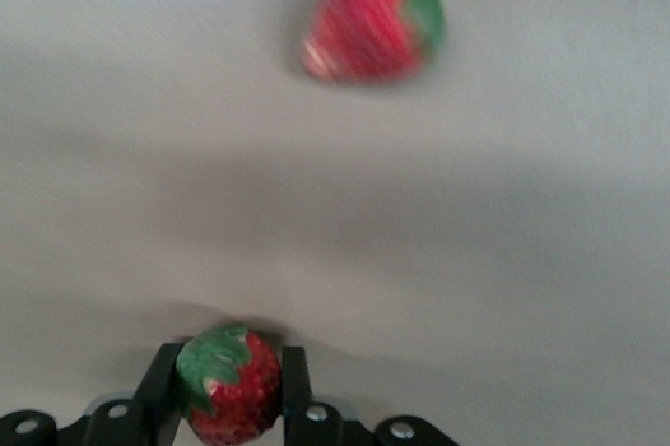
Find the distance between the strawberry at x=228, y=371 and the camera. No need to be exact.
about 5 inches

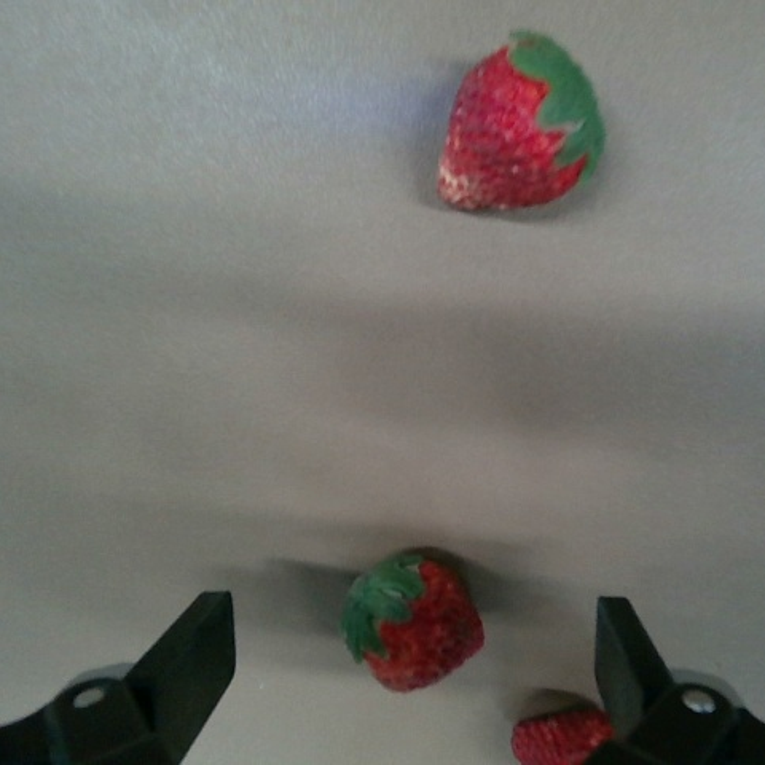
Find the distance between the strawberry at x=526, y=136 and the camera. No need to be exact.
about 5 inches

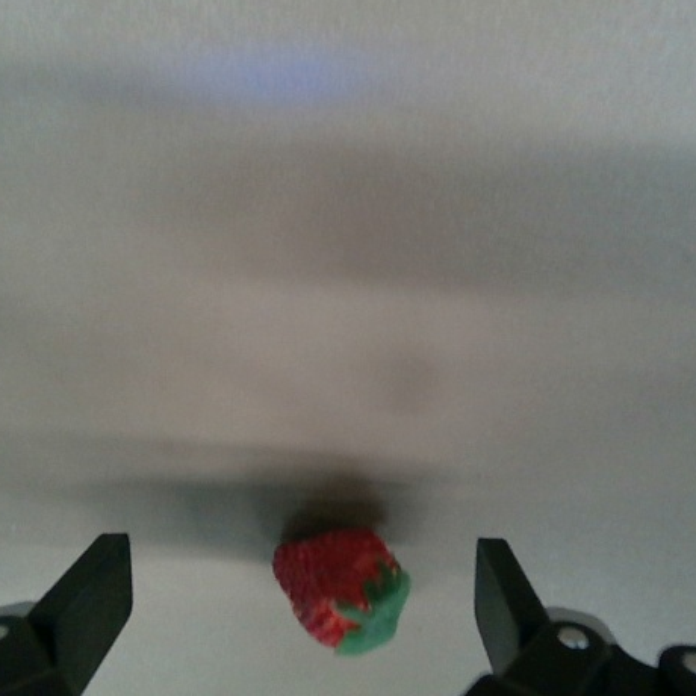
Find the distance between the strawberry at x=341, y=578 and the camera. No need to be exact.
about 6 inches

